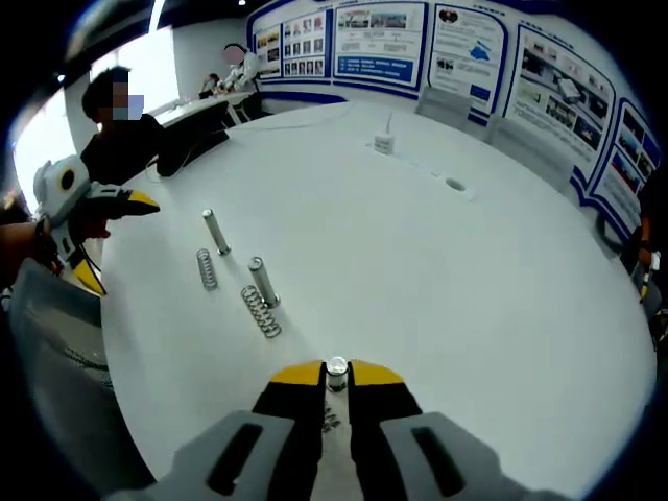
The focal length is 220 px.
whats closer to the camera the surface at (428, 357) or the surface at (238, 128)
The surface at (428, 357)

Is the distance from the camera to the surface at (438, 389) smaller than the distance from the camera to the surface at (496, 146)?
Yep

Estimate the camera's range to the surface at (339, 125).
563mm

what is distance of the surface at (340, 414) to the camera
135mm

